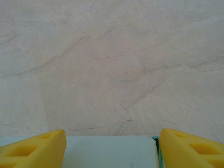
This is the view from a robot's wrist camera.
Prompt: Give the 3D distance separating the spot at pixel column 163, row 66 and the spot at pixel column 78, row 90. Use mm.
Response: 146 millimetres.

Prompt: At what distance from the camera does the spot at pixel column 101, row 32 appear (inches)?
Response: 10.7 inches.

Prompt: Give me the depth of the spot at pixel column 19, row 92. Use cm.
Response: 28.2 centimetres.

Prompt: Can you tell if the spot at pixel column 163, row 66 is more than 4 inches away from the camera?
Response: Yep.

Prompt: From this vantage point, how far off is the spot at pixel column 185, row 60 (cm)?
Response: 20.5 centimetres.

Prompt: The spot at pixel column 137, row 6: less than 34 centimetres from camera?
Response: Yep.

